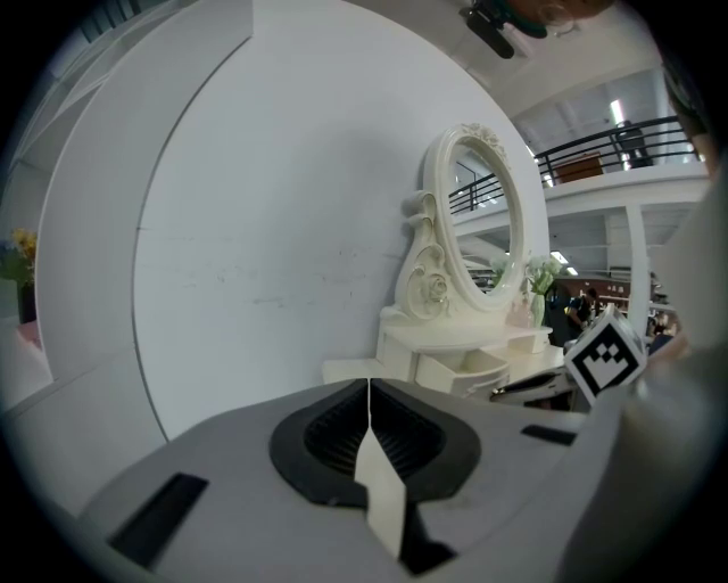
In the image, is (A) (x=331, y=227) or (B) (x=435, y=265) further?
(B) (x=435, y=265)

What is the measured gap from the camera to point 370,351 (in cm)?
41.3

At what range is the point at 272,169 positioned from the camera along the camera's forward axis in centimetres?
30.8

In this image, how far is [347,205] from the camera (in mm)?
374

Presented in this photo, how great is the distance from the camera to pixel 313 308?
363 millimetres

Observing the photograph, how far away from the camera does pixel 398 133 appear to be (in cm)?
39.9

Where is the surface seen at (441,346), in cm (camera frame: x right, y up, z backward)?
(12.4, -9.0, -25.8)

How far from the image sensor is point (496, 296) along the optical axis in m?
0.503

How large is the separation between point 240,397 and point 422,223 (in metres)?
0.595

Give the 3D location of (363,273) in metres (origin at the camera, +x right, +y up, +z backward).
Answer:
(-0.005, 0.041, -0.398)

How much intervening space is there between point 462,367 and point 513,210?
708 millimetres

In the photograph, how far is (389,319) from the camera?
1.223 feet

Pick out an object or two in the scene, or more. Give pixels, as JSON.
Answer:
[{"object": "dressing table", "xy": [456, 352]}]

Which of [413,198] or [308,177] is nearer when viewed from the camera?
[308,177]

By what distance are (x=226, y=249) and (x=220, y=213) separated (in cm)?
8.4

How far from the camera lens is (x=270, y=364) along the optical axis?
33.4 cm

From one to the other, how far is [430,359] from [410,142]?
0.582m

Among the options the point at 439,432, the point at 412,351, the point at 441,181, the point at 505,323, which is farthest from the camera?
the point at 505,323
